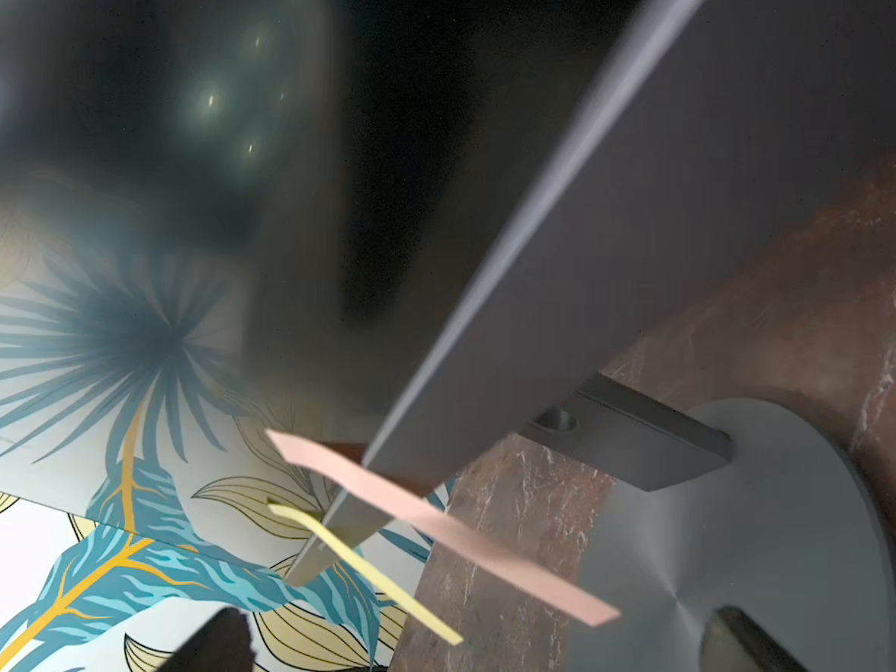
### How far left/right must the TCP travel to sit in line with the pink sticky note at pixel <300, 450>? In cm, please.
4.2 cm to the left, approximately.

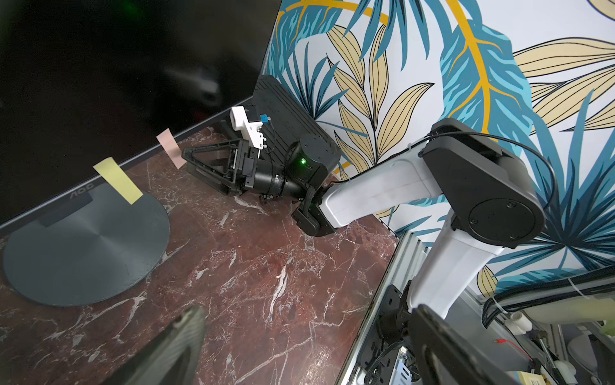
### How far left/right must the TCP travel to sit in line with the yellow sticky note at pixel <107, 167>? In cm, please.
23.1 cm to the left, approximately.

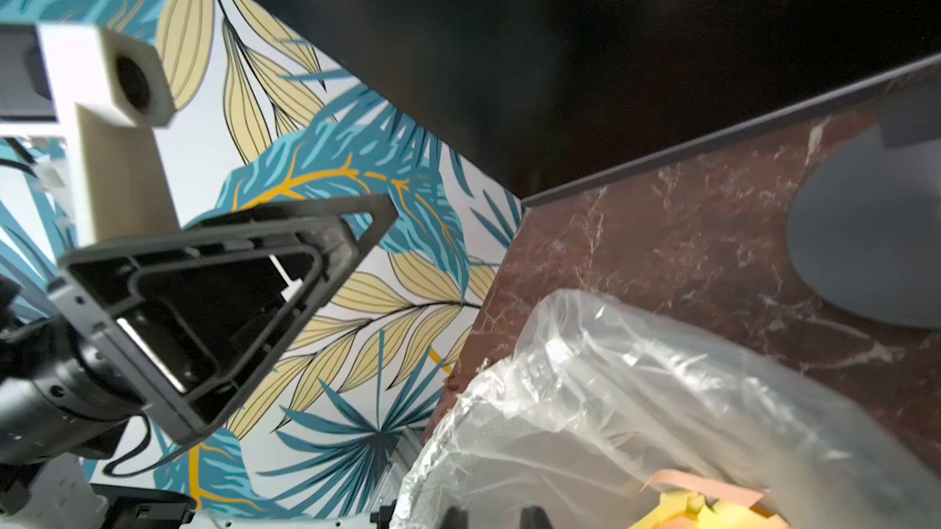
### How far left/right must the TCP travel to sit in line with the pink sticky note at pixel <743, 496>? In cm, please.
16.6 cm to the right, approximately.

